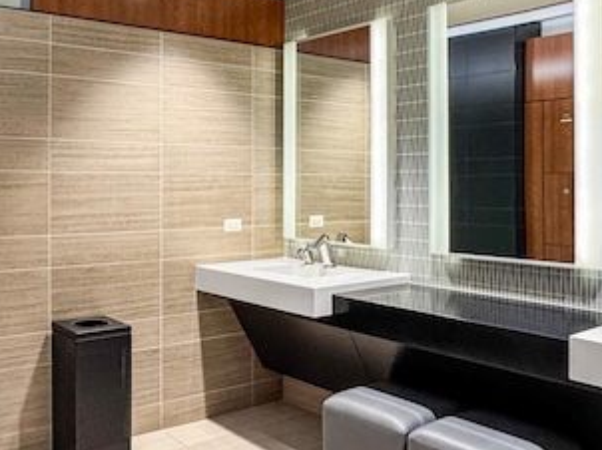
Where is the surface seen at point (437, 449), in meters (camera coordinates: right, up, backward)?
(0.48, -0.80, -2.51)

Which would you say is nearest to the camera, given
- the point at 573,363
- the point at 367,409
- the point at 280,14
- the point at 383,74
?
the point at 573,363

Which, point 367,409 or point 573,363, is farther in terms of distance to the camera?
point 367,409

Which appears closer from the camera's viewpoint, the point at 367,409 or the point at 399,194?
the point at 367,409

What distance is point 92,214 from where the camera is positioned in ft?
11.0

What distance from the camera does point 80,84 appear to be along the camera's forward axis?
129 inches

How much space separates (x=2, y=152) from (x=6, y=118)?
16 cm

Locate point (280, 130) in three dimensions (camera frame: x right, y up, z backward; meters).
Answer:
(-0.14, 0.60, -4.15)

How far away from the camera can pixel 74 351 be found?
119 inches

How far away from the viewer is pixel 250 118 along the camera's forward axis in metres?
4.00

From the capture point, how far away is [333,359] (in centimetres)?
366

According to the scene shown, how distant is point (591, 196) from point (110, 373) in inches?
87.9

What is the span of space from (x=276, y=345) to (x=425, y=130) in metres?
1.52

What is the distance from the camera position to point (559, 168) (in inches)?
113

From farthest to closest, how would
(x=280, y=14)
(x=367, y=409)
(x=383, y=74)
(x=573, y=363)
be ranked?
(x=280, y=14) > (x=383, y=74) > (x=367, y=409) > (x=573, y=363)

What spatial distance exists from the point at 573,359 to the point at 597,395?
39cm

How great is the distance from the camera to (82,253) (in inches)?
131

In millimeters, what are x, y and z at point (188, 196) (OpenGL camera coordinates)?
(-648, 167, -3730)

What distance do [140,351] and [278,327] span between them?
0.78 meters

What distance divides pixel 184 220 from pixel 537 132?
1867 mm

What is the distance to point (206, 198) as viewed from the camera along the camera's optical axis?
381 cm

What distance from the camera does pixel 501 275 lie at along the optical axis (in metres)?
3.08
